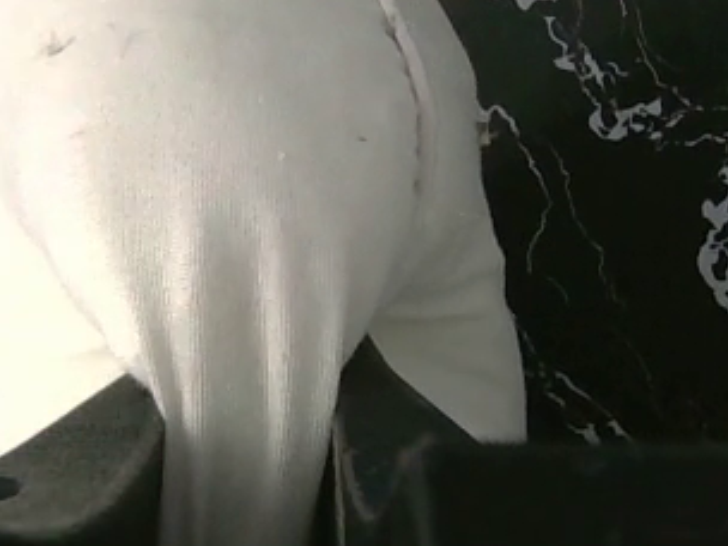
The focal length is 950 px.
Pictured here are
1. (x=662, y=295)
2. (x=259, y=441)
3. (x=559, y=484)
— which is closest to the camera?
(x=559, y=484)

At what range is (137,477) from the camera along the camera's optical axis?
83 mm

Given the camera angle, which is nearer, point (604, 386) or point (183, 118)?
point (183, 118)

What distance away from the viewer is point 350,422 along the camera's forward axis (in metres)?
0.10

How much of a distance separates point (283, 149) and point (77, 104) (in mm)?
28

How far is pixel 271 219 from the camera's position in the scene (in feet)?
0.35

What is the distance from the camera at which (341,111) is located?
0.12 m

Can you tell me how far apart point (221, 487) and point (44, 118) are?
2.09 inches

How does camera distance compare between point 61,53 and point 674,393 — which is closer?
point 61,53

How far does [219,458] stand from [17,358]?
0.06m

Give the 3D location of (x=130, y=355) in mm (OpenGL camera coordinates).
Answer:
(-26, -9, -104)

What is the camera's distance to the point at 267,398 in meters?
0.10

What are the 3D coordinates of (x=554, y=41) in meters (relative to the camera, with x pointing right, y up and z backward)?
(0.077, 0.094, -0.383)

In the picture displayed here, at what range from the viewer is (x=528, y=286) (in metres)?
0.41

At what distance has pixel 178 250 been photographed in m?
0.11

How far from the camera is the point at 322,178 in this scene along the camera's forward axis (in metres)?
0.11

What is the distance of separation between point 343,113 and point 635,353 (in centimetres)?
29.0

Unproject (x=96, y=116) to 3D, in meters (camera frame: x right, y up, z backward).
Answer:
(-0.033, 0.019, -0.113)

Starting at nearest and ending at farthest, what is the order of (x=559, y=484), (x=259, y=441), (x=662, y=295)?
1. (x=559, y=484)
2. (x=259, y=441)
3. (x=662, y=295)

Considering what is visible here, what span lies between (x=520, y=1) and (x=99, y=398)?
1.069 feet

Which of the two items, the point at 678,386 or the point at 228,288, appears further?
the point at 678,386

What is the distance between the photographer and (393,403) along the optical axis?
102 mm

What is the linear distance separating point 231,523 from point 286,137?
44 mm
